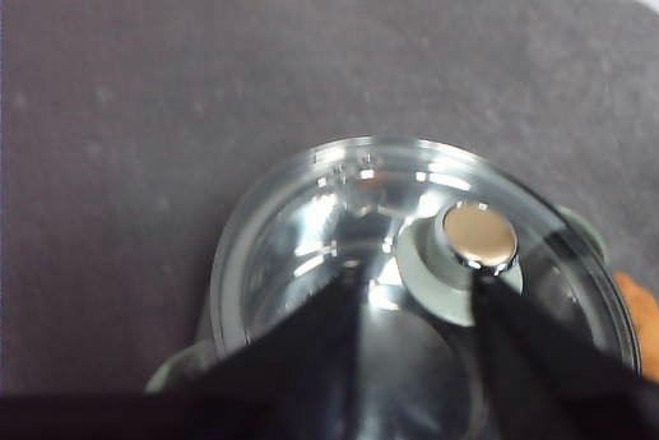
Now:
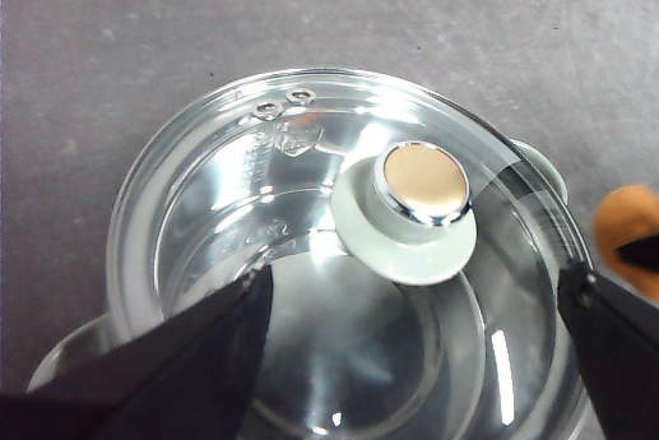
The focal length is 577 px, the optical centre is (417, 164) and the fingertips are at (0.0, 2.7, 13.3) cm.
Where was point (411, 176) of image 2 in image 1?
[467, 231]
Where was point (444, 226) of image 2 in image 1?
[494, 275]
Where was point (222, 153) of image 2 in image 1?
[300, 210]
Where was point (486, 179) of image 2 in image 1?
[532, 241]
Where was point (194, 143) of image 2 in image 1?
[279, 200]
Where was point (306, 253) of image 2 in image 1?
[365, 304]
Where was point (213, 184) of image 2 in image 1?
[291, 237]
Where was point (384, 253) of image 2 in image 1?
[442, 297]
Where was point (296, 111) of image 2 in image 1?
[365, 175]
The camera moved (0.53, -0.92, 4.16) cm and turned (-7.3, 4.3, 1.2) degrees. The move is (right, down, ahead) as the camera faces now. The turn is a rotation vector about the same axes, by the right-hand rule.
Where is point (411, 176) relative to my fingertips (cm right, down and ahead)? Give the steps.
In image 1: (467, 231)
Lens distortion: small
Without the rotation = (467, 231) rotated by (7.3, -4.3, -1.2) degrees = (424, 156)
Shift in y = 156 - 176 = -20 px
Pixels from centre = 156 - 164 = -8 px
Depth = (focal length * move down - pixels from centre * move ahead) / shift = (577 * (-0.92) - (-8) * 4.16) / (-20) = (-530.84 - (-33.28)) / (-20) = -497.56 / (-20) = 24.9 cm
Right of the camera = (x - centre x) * depth / focal length = (411 - 417) * 24.9 / 577 = -0.3 cm
Down from the camera = (y - centre y) * depth / focal length = (176 - 164) * 24.9 / 577 = 0.5 cm
Offset = (right, down, depth) - fingertips = (-0.3, 0.5, 24.9) - (0.0, 2.7, 13.3) = (-0.3, -2.2, 11.6) cm
Between the fingers? no
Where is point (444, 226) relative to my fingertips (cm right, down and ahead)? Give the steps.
In image 1: (494, 275)
Lens distortion: small
Without the rotation = (494, 275) rotated by (7.3, -4.3, -1.2) degrees = (451, 199)
Shift in y = 199 - 226 = -27 px
Pixels from centre = 199 - 164 = 35 px
Depth = (focal length * move down - pixels from centre * move ahead) / shift = (577 * (-0.92) - 35 * 4.16) / (-27) = (-530.84 - 145.6) / (-27) = -676.44 / (-27) = 25.1 cm
Right of the camera = (x - centre x) * depth / focal length = (444 - 417) * 25.1 / 577 = 1.2 cm
Down from the camera = (y - centre y) * depth / focal length = (226 - 164) * 25.1 / 577 = 2.7 cm
Offset = (right, down, depth) - fingertips = (1.2, 2.7, 25.1) - (0.0, 2.7, 13.3) = (1.2, 0.0, 11.8) cm
Between the fingers? no
